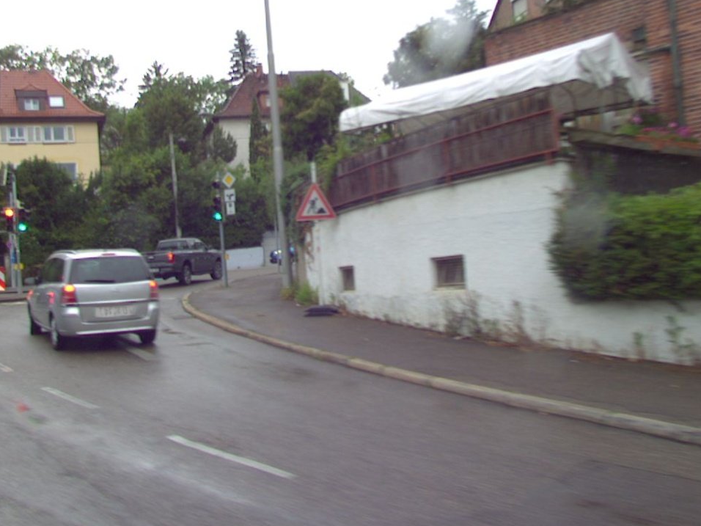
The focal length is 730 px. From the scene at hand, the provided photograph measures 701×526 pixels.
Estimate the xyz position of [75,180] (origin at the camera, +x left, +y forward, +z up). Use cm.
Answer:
(2149, 5514, 625)

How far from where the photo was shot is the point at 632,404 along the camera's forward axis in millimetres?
8710

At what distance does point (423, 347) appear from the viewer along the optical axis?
11.7 metres

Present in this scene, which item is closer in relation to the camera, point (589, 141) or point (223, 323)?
point (589, 141)

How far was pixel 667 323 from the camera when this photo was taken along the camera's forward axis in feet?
29.3

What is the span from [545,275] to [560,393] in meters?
2.22

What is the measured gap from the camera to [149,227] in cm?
4686

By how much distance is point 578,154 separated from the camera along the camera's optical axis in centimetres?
1048

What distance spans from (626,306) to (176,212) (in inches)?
1641

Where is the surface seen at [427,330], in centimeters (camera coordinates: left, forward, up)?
(-121, 1214, -106)

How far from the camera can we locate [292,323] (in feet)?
50.9

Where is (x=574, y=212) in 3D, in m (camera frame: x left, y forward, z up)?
(-2.84, 9.79, 0.63)

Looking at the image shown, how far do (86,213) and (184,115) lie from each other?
40.9 feet

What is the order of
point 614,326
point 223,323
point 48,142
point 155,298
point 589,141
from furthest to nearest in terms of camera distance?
point 48,142, point 223,323, point 155,298, point 589,141, point 614,326

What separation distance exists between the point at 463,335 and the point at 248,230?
3948 cm

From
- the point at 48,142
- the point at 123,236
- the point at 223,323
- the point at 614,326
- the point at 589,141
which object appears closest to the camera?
the point at 614,326

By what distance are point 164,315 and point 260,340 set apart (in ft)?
7.78

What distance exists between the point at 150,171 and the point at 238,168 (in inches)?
500

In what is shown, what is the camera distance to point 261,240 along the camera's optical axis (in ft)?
164

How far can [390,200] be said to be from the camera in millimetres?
12576

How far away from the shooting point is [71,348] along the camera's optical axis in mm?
10778

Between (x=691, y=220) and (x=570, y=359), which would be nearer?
(x=691, y=220)
